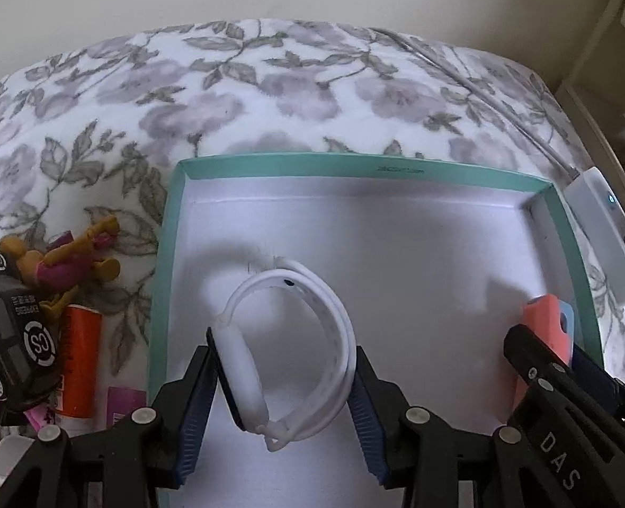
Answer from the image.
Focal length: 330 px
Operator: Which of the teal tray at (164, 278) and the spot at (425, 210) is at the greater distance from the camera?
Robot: spot at (425, 210)
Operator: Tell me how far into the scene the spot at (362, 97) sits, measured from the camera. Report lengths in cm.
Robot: 22.3
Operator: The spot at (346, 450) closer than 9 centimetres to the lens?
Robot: No.
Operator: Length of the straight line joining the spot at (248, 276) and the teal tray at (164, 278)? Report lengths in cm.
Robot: 4.2
